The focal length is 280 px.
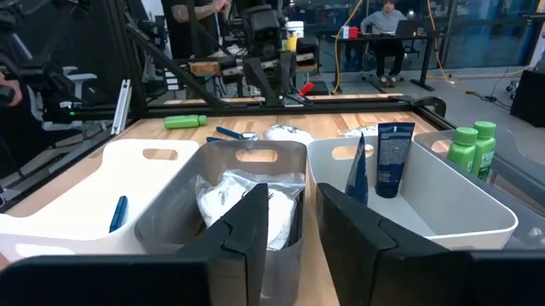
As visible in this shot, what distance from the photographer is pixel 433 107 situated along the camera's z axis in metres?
0.678

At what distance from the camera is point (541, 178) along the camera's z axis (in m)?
0.358

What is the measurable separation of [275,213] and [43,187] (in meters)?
0.409

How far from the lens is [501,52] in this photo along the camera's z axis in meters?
4.291

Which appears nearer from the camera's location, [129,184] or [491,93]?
[129,184]

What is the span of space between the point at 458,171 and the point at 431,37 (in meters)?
4.180

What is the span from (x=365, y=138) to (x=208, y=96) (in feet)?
1.580

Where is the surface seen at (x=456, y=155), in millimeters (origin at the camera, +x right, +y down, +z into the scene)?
(218, 4, 325)

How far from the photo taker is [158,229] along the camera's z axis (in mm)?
255

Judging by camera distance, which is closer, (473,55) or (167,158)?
(167,158)

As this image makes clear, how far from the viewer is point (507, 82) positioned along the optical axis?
3864 mm

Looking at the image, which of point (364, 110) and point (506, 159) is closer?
point (506, 159)

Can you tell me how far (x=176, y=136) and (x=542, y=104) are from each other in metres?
3.570

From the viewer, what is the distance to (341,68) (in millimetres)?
4407

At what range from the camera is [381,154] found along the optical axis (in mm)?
355

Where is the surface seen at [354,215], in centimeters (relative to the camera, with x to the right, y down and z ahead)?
(2.3, 1.8, 7.6)

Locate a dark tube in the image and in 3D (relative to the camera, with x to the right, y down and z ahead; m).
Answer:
(392, 158), at (0.155, 0.009, 0.355)

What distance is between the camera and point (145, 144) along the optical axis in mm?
395
